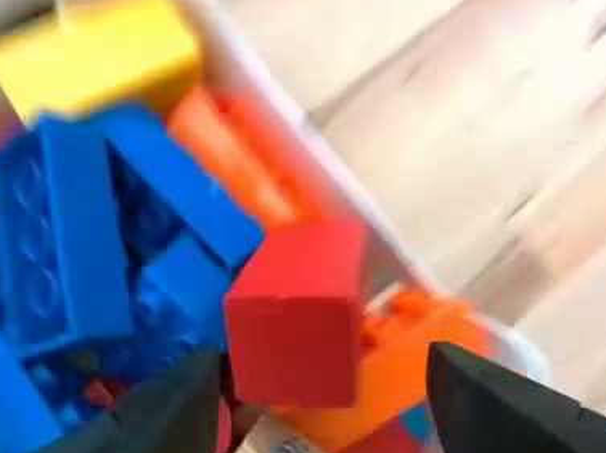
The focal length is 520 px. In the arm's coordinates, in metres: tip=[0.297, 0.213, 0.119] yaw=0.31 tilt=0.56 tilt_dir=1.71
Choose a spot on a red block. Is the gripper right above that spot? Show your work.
Red block: pixel (293, 302)
Spot straight below the gripper: (311, 371)
Error right in the image ≈ -0.006 m
Error up in the image ≈ 0.015 m
Image right, in the arm's axes = (cos(yaw), sin(yaw)) = (cos(0.31), sin(0.31)) = (0.952, 0.305)
Image up, in the arm's axes = (-sin(yaw), cos(yaw)) = (-0.305, 0.952)
Move = error right × image right + error up × image up = -0.006 × (0.952, 0.305) + 0.015 × (-0.305, 0.952) = (-0.010, 0.012) m
Target = tip + move = (0.297, 0.213) + (-0.010, 0.012) = (0.287, 0.225) m
Distance to move = √((-0.010)² + 0.012²) = 0.016 m
Lined up (within 0.02 m)? 0.016 < 0.02, so yes
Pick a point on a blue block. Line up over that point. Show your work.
Blue block: pixel (61, 248)
Spot straight below the gripper: (311, 371)
Error right in the image ≈ -0.063 m
Error up in the image ≈ 0.032 m
Image right, in the arm's axes = (cos(yaw), sin(yaw)) = (cos(0.31), sin(0.31)) = (0.952, 0.305)
Image up, in the arm's axes = (-sin(yaw), cos(yaw)) = (-0.305, 0.952)
Move = error right × image right + error up × image up = -0.063 × (0.952, 0.305) + 0.032 × (-0.305, 0.952) = (-0.070, 0.011) m
Target = tip + move = (0.297, 0.213) + (-0.070, 0.011) = (0.227, 0.224) m
Distance to move = √((-0.070)² + 0.011²) = 0.071 m
Lined up before the move (within 0.02 m)? 0.071 ≥ 0.02, so no
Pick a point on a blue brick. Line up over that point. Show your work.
Blue brick: pixel (185, 195)
Spot straight below the gripper: (311, 371)
Error right in the image ≈ -0.033 m
Error up in the image ≈ 0.054 m
Image right, in the arm's axes = (cos(yaw), sin(yaw)) = (cos(0.31), sin(0.31)) = (0.952, 0.305)
Image up, in the arm's axes = (-sin(yaw), cos(yaw)) = (-0.305, 0.952)
Move = error right × image right + error up × image up = -0.033 × (0.952, 0.305) + 0.054 × (-0.305, 0.952) = (-0.048, 0.041) m
Target = tip + move = (0.297, 0.213) + (-0.048, 0.041) = (0.249, 0.254) m
Distance to move = √((-0.048)² + 0.041²) = 0.063 m
Lined up before the move (within 0.02 m)? 0.063 ≥ 0.02, so no
